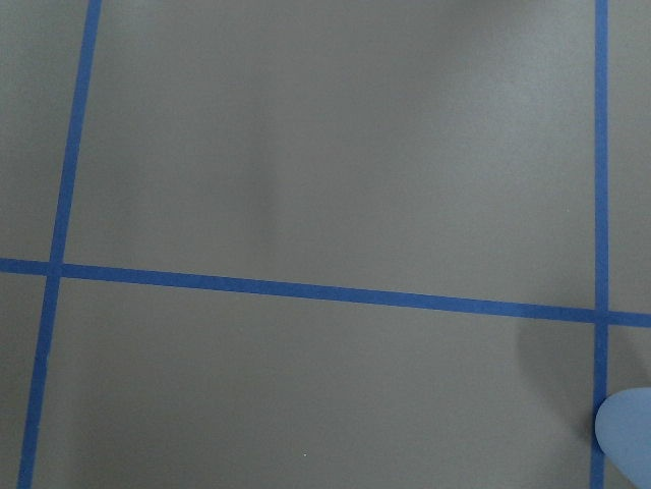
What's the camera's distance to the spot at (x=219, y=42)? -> 14.2 inches
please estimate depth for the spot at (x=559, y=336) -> 13.5 inches
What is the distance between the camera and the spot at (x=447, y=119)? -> 14.1 inches
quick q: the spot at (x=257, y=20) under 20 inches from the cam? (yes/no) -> yes
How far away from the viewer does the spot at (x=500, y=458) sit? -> 13.1 inches
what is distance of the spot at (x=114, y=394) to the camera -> 13.1 inches
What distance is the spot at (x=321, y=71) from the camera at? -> 14.2 inches
